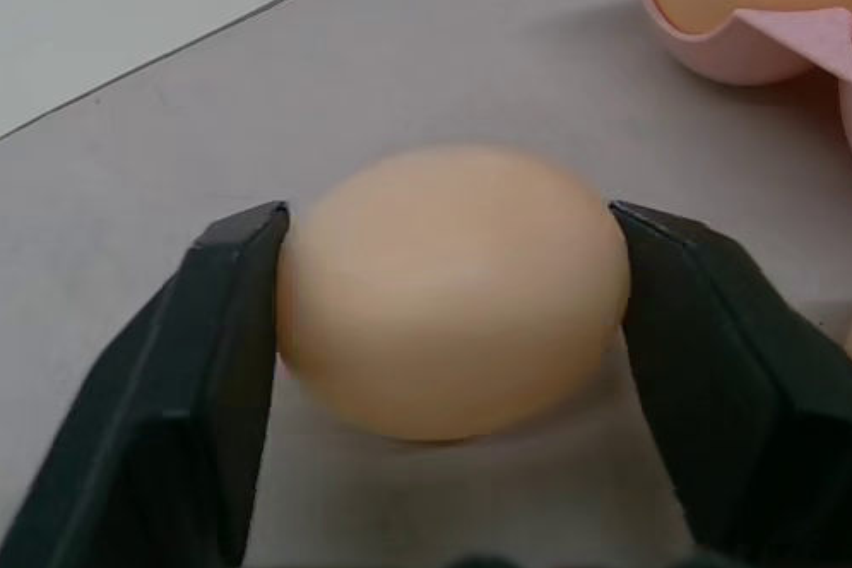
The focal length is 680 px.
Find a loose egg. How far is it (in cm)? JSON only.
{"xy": [450, 288], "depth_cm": 8.0}
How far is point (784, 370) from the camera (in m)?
0.063
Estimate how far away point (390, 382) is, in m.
0.082
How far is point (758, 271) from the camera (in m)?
0.076
